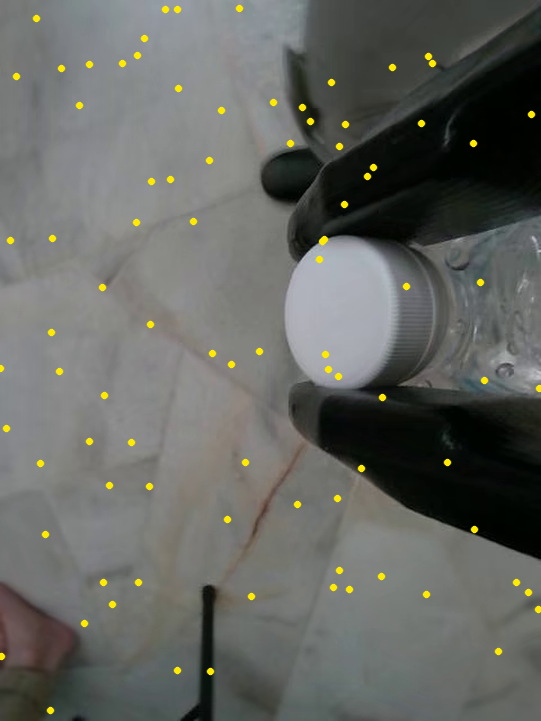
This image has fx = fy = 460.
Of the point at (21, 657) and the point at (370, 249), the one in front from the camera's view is the point at (370, 249).
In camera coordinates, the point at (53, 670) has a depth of 84.3 cm.
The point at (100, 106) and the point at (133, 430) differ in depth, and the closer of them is the point at (100, 106).
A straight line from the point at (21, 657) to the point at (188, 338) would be 65.5 cm long.
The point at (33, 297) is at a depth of 71.6 cm.
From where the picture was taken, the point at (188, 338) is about 70.1 cm away.
